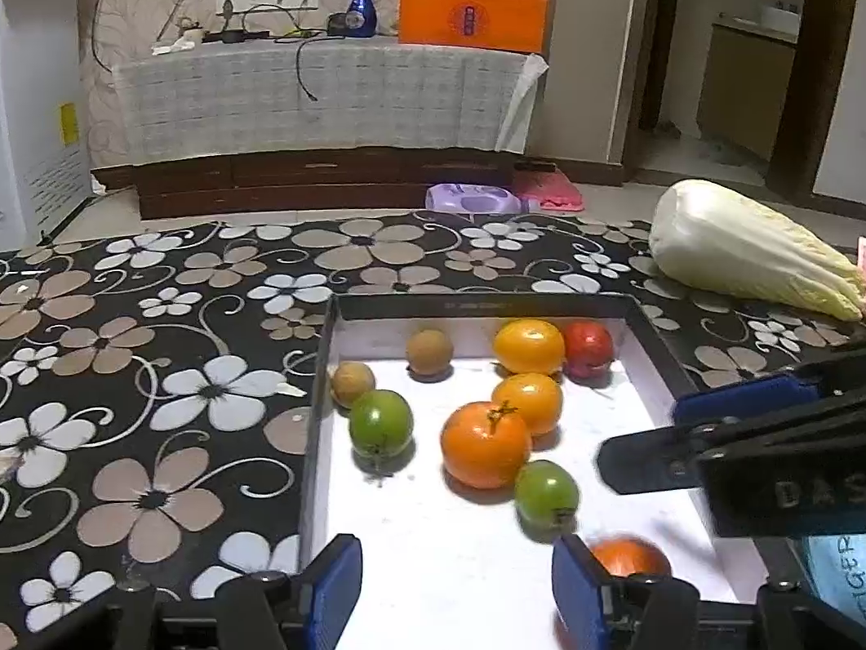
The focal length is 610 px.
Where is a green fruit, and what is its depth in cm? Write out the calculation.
Pixel: (548, 496)
Endpoints: (547, 460), (547, 528)
Size in pixels = 528 - 460 = 68 px
Physical size ~ 2.8 cm
Depth = focal length * physical size / size in pixels = 610 * 2.8 / 68 = 25.1 cm
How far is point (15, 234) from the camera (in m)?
1.349
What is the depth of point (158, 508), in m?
0.249
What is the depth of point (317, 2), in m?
1.663
